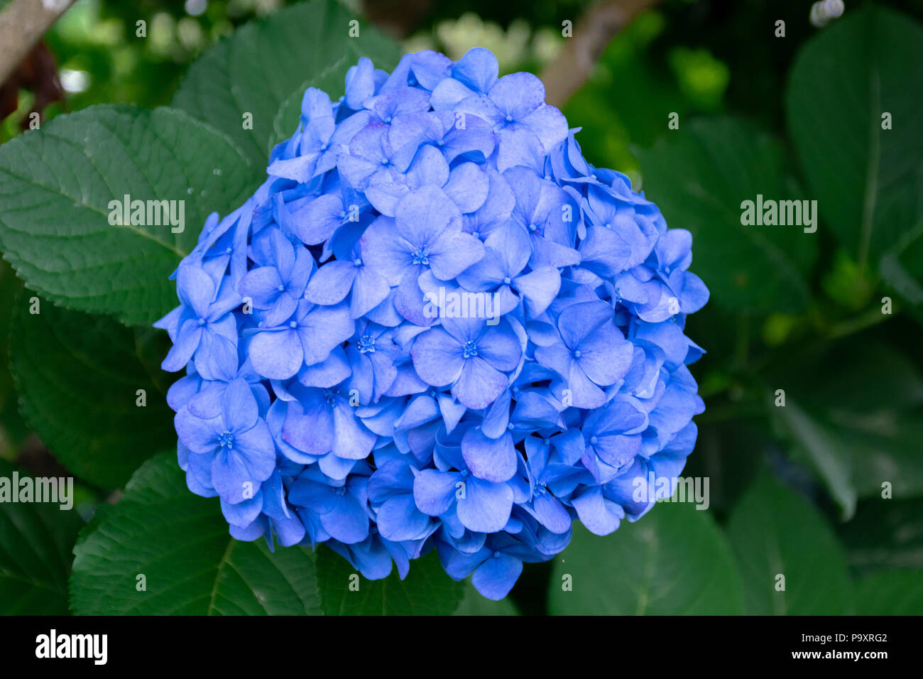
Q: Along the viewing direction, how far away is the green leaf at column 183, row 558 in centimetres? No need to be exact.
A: 39 cm
